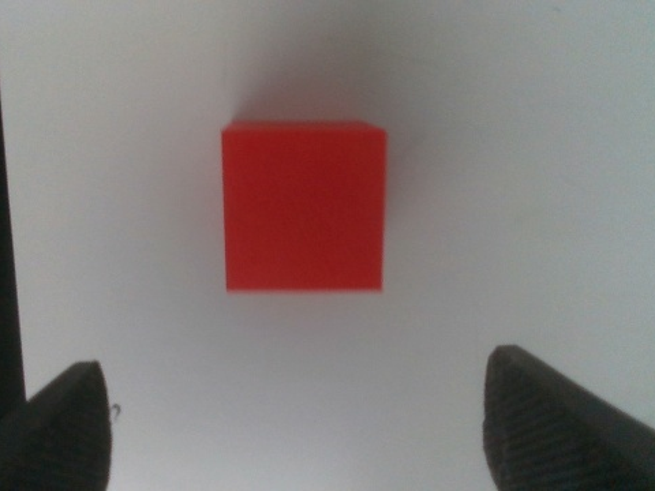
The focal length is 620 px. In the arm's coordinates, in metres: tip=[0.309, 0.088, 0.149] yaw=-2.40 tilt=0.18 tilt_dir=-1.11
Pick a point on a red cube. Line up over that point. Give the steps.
Red cube: at (304, 209)
Spot straight below the gripper: (277, 268)
Error right in the picture ≈ 0.007 m
Error up in the picture ≈ 0.030 m
Picture right, in the arm's axes = (cos(yaw), sin(yaw)) = (cos(-2.40), sin(-2.40)) = (-0.737, -0.675)
Picture up, in the arm's axes = (-sin(yaw), cos(yaw)) = (0.675, -0.737)
Move = error right × picture right + error up × picture up = 0.007 × (-0.737, -0.675) + 0.030 × (0.675, -0.737) = (0.015, -0.027) m
New position = tip + move = (0.309, 0.088) + (0.015, -0.027) = (0.324, 0.061) m
Distance to move = √(0.015² + (-0.027)²) = 0.031 m
Lined up already (within 0.02 m)? 0.031 ≥ 0.02, so no
